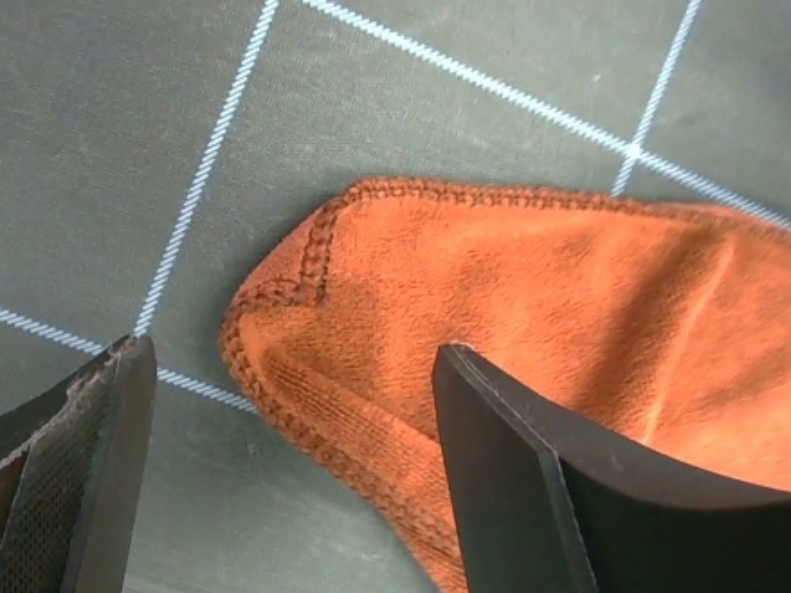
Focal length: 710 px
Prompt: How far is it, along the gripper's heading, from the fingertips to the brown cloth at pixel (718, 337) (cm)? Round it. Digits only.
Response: 3

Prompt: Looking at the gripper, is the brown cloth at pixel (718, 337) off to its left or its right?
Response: right

